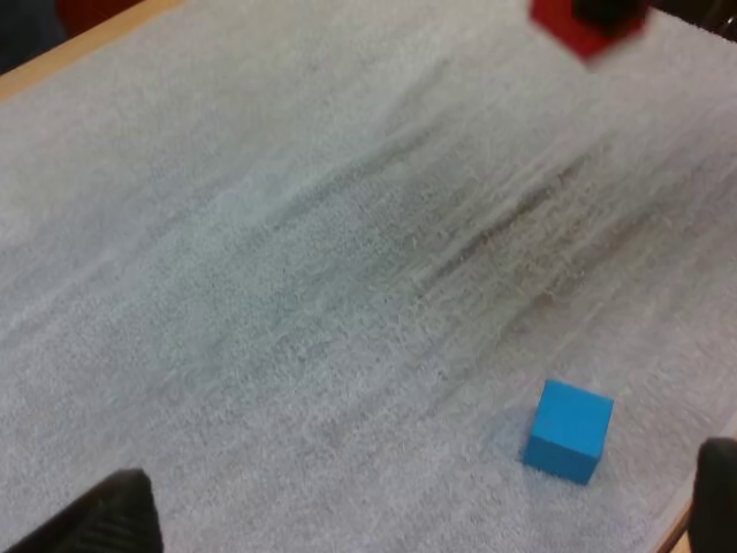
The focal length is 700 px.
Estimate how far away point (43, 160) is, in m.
0.57
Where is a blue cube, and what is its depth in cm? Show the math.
Position in the image: (564, 448)
Edge pixels: (555, 475), (583, 390)
Size in pixels = sqrt((583 - 555)^2 + (475 - 390)^2) = 89 px
Actual size: about 4.8 cm
Depth = focal length * actual size / size in pixels = 700 * 4.8 / 89 = 37.8 cm
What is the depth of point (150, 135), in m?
0.57
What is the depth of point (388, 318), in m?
0.45
